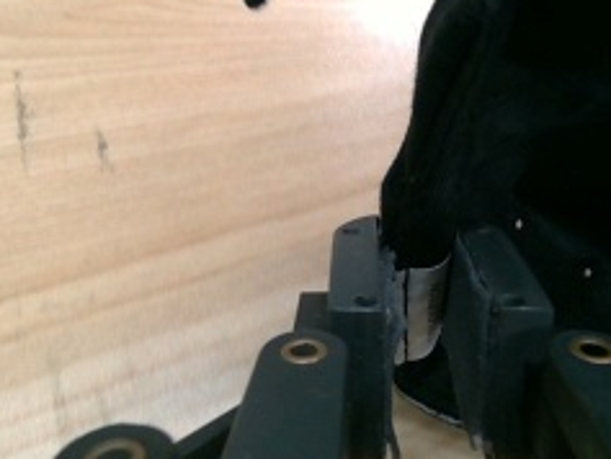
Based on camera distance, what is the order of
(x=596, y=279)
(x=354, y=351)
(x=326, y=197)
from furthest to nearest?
(x=326, y=197) → (x=596, y=279) → (x=354, y=351)

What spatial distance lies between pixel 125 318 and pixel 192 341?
1.7 centimetres

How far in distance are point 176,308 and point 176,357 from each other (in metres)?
0.01

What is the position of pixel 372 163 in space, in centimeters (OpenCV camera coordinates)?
(2.1, -2.0, 17.2)

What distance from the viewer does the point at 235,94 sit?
0.18 meters

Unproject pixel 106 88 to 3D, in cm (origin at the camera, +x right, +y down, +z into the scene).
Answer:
(-6.2, -4.4, 18.1)

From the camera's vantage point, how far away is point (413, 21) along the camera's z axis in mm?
213

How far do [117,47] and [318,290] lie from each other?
110 mm

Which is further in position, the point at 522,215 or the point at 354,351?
the point at 522,215

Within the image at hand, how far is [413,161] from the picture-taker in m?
0.09

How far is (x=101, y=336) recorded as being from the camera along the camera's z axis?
0.14m

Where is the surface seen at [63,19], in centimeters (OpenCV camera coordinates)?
(-8.2, -7.2, 19.7)

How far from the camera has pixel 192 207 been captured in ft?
0.52

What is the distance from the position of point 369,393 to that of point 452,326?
0.072 ft

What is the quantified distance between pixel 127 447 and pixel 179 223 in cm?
9.9

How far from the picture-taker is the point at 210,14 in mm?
205

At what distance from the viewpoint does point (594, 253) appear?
11.0 cm

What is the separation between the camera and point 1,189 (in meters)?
0.16

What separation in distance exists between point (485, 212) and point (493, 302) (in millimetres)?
38

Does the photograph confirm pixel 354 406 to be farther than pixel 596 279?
No

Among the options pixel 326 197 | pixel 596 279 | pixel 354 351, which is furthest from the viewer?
pixel 326 197

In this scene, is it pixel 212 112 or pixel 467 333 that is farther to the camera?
pixel 212 112

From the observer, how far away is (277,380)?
67mm
